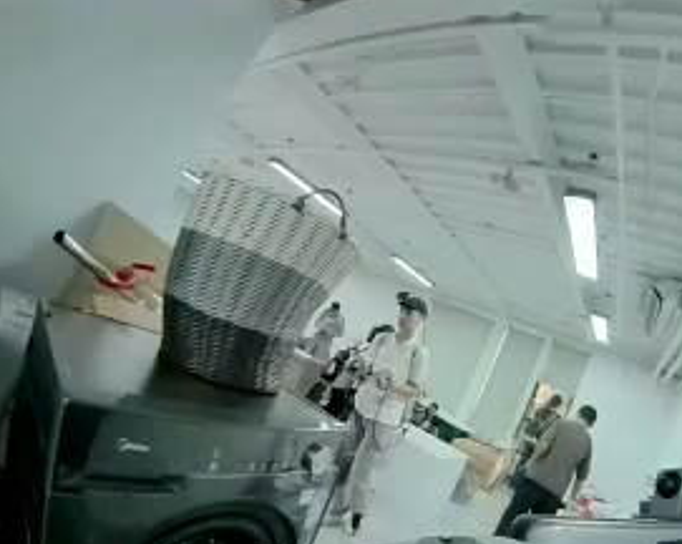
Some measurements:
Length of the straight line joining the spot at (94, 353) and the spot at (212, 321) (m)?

0.23 m.

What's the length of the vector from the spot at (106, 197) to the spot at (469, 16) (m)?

1.61 m.

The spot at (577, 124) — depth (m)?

1.83 m.

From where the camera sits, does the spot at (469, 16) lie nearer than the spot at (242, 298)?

No.

